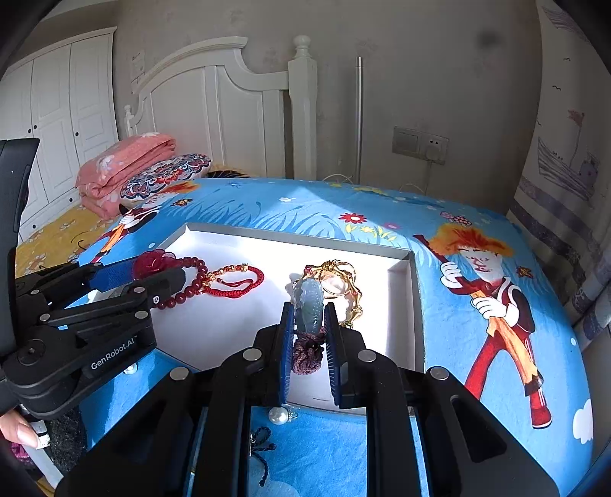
Operator: For my depth test, please say which of the spot at pixel (x=137, y=96) and the spot at pixel (x=269, y=98) is the farther object.
Robot: spot at pixel (x=137, y=96)
Operator: Tell me the distance between the camera and the spot at pixel (x=503, y=183). (in cm)
Robot: 52.5
Operator: Give me the depth of the spot at pixel (x=212, y=121). (in cm)
Robot: 86.1
Operator: Depth to the spot at pixel (x=452, y=328), please. (in cm)
Robot: 18.8
Operator: Along the viewing direction, how far away is the spot at pixel (x=278, y=335)? (in cm)
Robot: 8.3
Operator: From the camera, how far is the spot at pixel (x=190, y=69)? (in cm)
Robot: 73.9
